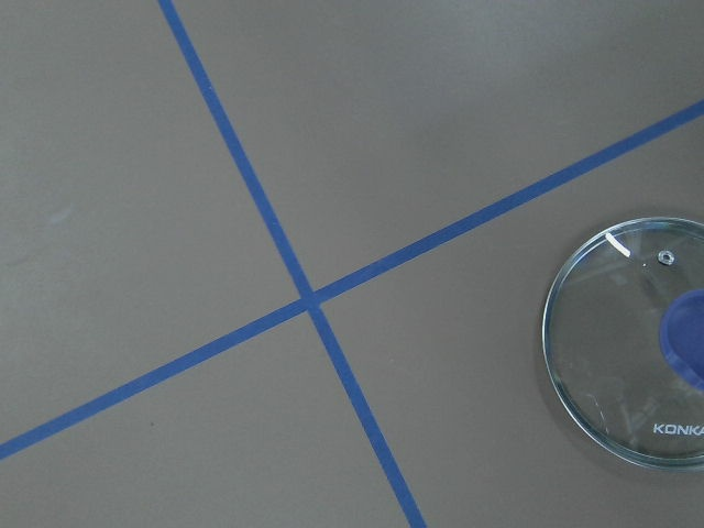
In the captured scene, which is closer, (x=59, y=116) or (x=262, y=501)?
(x=262, y=501)

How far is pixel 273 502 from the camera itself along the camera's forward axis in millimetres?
355

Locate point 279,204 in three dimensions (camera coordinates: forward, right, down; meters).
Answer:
(0.386, -0.054, -0.047)

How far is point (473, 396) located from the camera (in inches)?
14.20

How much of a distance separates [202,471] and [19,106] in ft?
1.05

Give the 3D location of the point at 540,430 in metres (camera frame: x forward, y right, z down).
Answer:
(0.356, 0.132, 0.115)

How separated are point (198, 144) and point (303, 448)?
0.788 ft

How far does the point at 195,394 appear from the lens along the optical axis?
1.205ft

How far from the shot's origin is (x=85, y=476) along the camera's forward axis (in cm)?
36.1

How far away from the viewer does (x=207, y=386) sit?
0.37 metres

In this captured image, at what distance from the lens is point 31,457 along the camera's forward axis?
1.196 ft

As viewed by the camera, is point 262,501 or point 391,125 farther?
point 391,125

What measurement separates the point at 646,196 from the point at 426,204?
0.16m

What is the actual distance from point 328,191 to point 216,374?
15.8 centimetres

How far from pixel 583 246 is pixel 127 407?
34.9 centimetres

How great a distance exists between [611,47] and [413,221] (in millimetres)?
208

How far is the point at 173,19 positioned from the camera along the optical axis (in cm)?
41.1

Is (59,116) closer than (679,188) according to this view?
No

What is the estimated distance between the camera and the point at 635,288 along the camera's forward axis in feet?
1.21

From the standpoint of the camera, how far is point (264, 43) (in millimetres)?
405

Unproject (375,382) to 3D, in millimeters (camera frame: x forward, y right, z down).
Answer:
(364, 17, 83)
